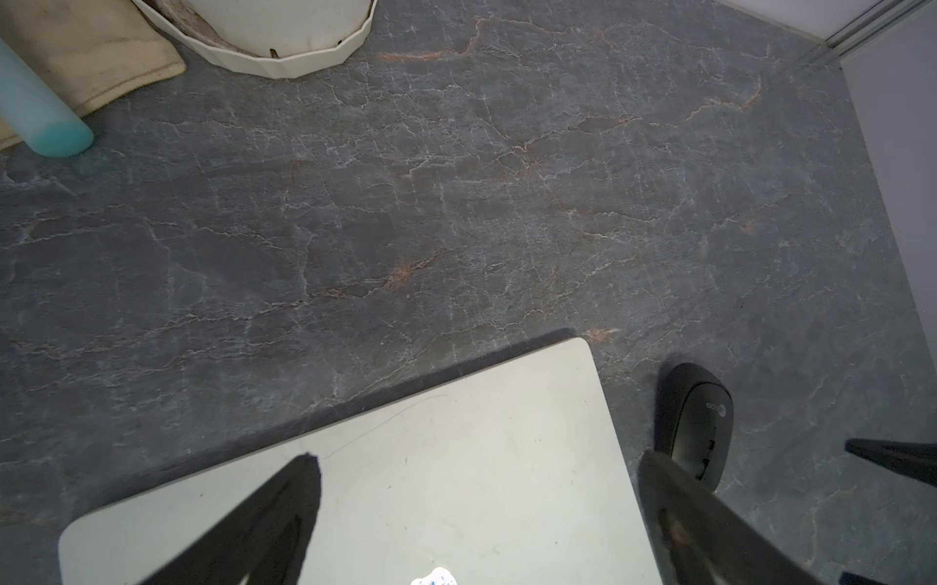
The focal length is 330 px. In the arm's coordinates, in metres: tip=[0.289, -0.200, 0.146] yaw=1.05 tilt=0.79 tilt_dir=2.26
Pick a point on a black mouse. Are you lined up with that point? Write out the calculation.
Black mouse: pixel (694, 419)
Going straight down, the gripper lands at: (408, 426)
Error right in the picture ≈ 0.213 m
Error up in the picture ≈ -0.003 m
Picture right, in the arm's axes = (cos(yaw), sin(yaw)) = (cos(1.05), sin(1.05)) = (0.498, 0.867)
Picture up, in the arm's axes = (-sin(yaw), cos(yaw)) = (-0.867, 0.498)
Move = error right * picture right + error up * picture up = 0.213 * (0.498, 0.867) + (-0.003) * (-0.867, 0.498) = (0.109, 0.183) m
Goal = tip + move = (0.289, -0.200) + (0.109, 0.183) = (0.398, -0.017) m
Length of the move = sqrt(0.109^2 + 0.183^2) = 0.213 m
Lined up (within 0.02 m)? 0.213 >= 0.02, so no
